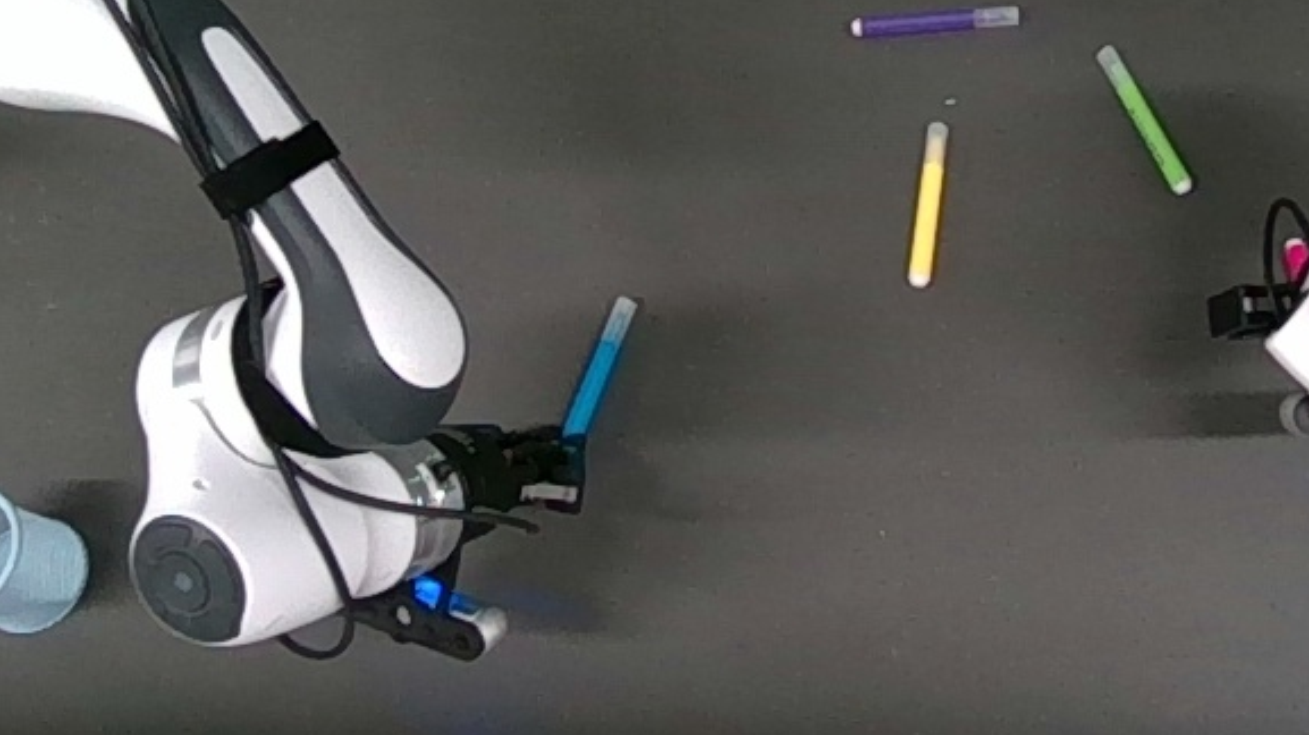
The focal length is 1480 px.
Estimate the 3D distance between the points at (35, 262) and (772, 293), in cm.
57.2
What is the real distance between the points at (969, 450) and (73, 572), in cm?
63.9
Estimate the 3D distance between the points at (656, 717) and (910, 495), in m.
0.231
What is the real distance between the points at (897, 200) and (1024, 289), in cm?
11.8
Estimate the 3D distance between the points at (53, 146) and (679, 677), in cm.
65.6
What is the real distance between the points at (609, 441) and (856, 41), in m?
0.370
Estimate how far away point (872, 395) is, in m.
1.079
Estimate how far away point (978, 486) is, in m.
1.049
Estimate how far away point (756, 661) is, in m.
1.017
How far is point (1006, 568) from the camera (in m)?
1.030
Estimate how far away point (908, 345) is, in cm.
108.9
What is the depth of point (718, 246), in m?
1.125
